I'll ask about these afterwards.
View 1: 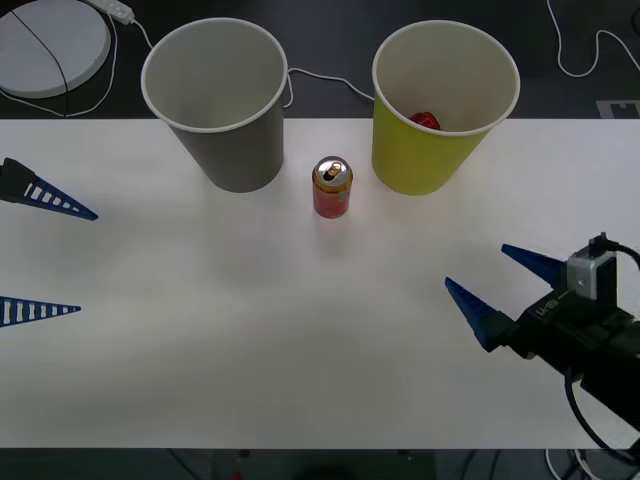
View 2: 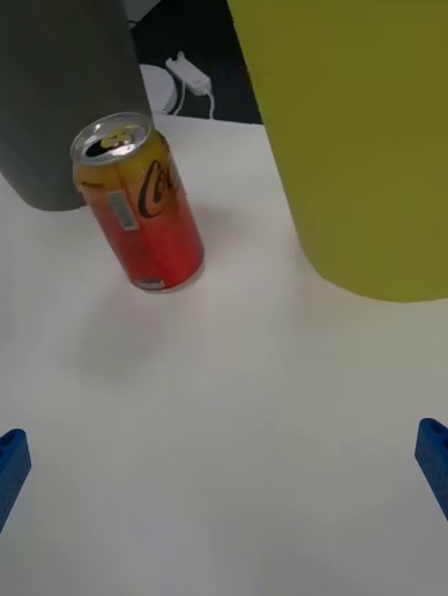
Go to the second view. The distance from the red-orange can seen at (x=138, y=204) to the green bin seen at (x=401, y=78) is 17.7 centimeters.
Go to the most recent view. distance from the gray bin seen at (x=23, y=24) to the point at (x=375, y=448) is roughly 36.7 centimeters
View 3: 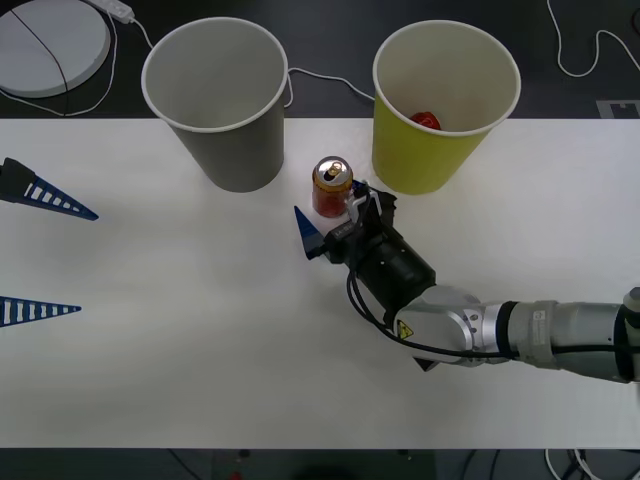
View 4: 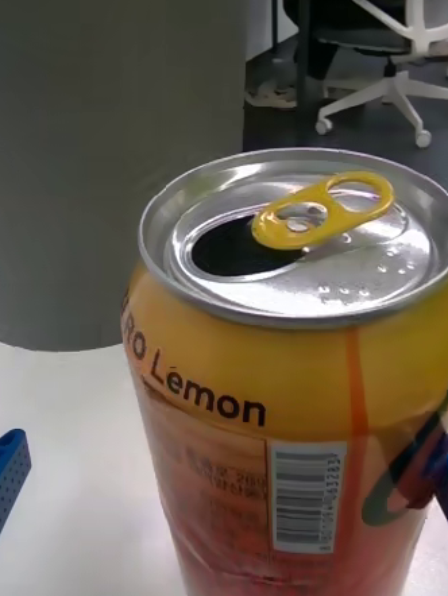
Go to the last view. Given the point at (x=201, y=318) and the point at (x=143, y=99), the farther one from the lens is the point at (x=143, y=99).
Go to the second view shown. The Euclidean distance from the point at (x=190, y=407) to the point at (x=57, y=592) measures 12.3 centimeters.
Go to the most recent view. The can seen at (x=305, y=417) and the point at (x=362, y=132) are 225.6 centimeters apart.
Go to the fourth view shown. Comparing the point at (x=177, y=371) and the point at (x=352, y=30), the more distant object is the point at (x=352, y=30).
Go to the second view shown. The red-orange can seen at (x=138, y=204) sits 33.7 centimeters from the camera.
